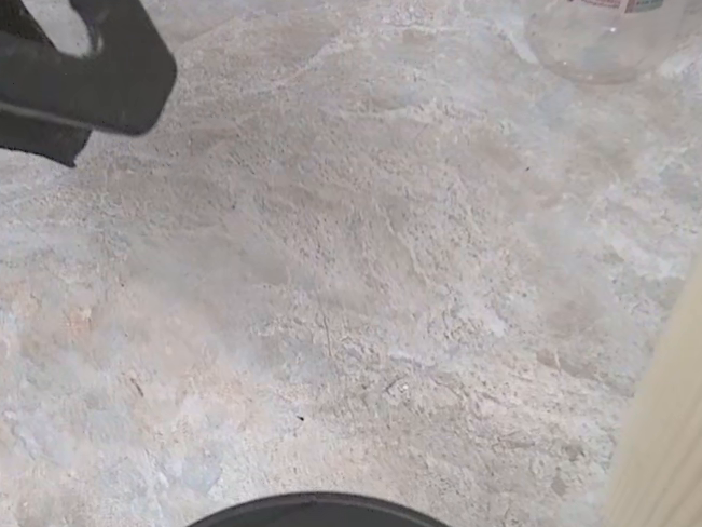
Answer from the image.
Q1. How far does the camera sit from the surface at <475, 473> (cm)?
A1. approx. 23.6 cm

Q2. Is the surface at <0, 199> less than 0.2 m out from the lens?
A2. no

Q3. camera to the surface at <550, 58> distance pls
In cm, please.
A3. approx. 35.3 cm

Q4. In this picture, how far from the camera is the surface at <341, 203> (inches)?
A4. approx. 12.4 in

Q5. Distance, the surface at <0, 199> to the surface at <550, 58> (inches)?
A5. approx. 9.8 in

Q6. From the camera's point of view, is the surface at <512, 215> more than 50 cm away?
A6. no

